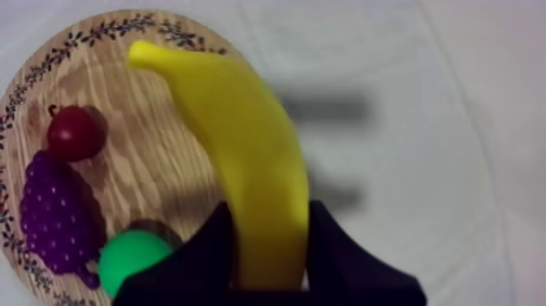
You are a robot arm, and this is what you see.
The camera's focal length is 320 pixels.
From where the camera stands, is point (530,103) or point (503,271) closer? point (530,103)
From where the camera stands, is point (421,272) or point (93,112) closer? point (93,112)
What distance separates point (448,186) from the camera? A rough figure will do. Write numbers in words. thirty centimetres
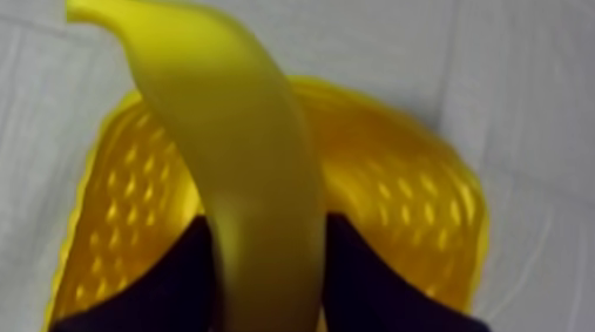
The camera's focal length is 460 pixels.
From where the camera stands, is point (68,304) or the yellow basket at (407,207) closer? point (68,304)
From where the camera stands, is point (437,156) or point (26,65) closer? point (437,156)
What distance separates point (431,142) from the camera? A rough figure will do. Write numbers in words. twenty centimetres
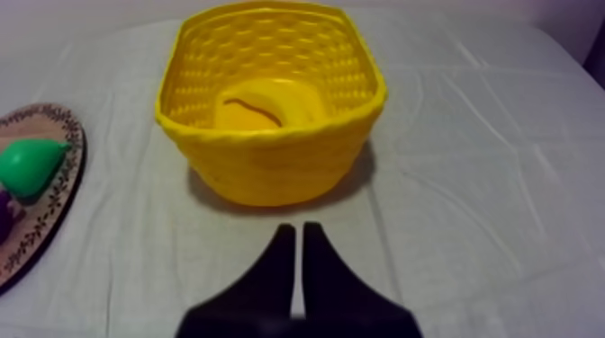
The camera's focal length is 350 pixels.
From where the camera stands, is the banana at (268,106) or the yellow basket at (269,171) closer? the yellow basket
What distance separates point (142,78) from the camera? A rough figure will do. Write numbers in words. forty-four centimetres
